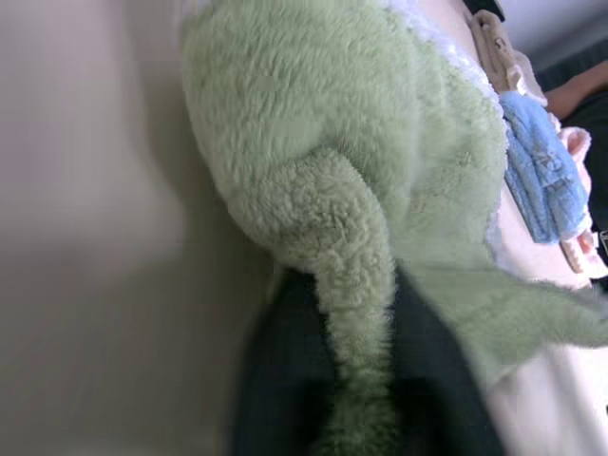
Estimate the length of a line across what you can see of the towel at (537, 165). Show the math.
Actual size ≈ 16.4 cm
Opposite edges: (504, 92), (570, 237)
Size in the image = sqrt((570 - 504)^2 + (237 - 92)^2) = 159 px
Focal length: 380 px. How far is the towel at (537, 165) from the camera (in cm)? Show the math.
Depth = focal length * actual size / size in the image = 380 * 16.4 / 159 = 39.2 cm
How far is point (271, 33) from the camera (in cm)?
6.7
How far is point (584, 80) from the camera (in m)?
0.78
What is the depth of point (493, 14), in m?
0.57
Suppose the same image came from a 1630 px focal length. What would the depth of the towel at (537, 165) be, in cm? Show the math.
Depth = focal length * actual size / size in the image = 1630 * 16.4 / 159 = 168.1 cm
